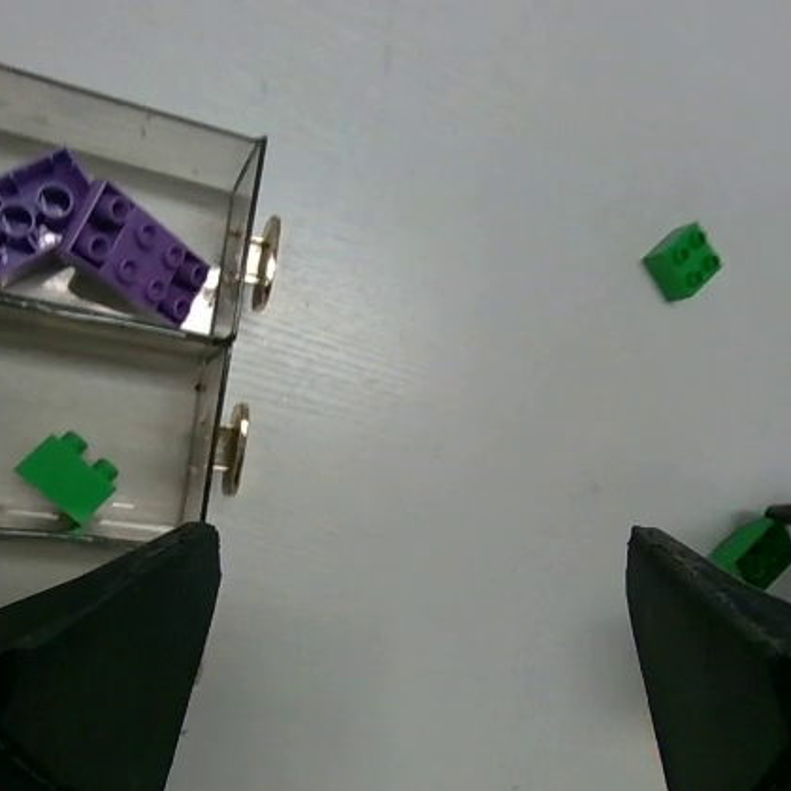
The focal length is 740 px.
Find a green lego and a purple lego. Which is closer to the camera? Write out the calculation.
Green lego: at (682, 262), depth ~ 41.8 cm
Purple lego: at (113, 243), depth ~ 27.9 cm
Depths: 27.9 < 41.8
Answer: purple lego
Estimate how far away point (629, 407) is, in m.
0.430
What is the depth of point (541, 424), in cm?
40.6
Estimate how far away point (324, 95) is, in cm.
35.1
